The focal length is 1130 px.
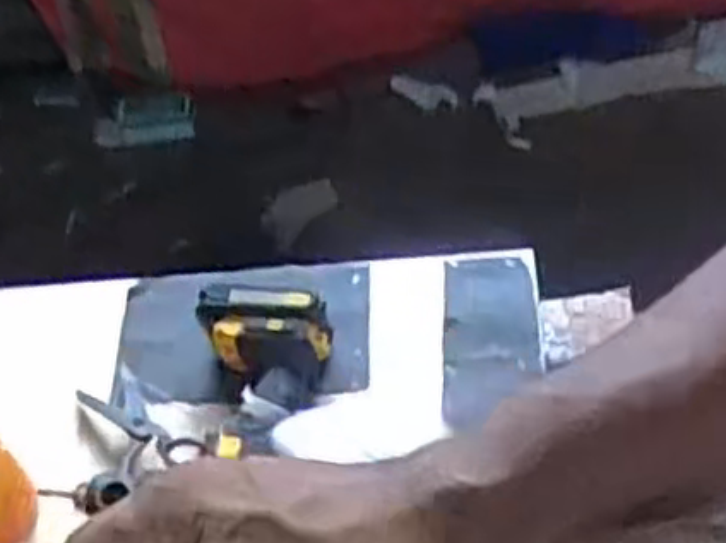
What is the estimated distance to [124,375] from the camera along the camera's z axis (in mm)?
987

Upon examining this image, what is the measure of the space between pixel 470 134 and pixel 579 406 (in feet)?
4.779

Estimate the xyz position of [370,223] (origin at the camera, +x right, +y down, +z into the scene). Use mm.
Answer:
(13, -76, 1789)

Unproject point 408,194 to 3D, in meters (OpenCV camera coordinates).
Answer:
(0.072, -0.122, 1.779)

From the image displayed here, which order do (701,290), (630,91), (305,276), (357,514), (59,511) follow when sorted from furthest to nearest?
1. (630,91)
2. (305,276)
3. (59,511)
4. (701,290)
5. (357,514)

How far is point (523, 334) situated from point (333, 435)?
0.620 ft

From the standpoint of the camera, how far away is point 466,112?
1.785 meters

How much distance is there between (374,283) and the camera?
101.6 cm

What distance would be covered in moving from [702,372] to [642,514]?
1.85 inches

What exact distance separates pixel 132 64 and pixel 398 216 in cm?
47.1

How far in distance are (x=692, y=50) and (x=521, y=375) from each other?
986 mm

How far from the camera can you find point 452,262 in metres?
1.013

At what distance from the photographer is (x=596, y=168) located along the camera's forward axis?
1.720 meters

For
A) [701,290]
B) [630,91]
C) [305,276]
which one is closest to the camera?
[701,290]

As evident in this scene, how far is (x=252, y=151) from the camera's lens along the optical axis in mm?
1789

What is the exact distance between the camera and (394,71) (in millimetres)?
1789

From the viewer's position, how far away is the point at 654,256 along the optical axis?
5.786 ft

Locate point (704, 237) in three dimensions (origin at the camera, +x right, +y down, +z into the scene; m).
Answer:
(0.525, -0.053, 1.705)

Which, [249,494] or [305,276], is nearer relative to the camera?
[249,494]

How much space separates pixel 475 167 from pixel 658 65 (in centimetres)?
32.7

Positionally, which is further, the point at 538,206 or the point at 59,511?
the point at 538,206

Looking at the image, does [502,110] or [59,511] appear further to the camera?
[502,110]

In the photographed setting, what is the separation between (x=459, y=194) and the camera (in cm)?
177.3
